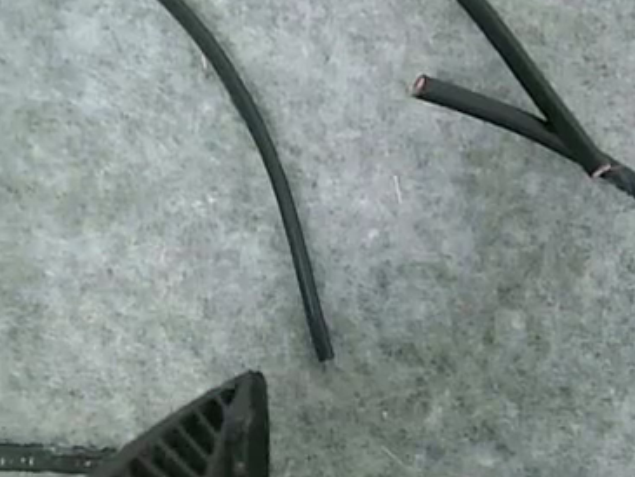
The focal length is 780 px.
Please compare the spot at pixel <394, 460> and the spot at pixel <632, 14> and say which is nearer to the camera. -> the spot at pixel <394, 460>
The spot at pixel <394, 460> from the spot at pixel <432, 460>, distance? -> roughly 0.8 cm
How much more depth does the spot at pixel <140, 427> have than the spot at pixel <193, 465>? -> roughly 4.8 cm
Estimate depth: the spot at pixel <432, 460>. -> roughly 16.4 cm
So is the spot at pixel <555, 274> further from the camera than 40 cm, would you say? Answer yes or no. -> no
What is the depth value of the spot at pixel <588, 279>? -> roughly 17.8 cm
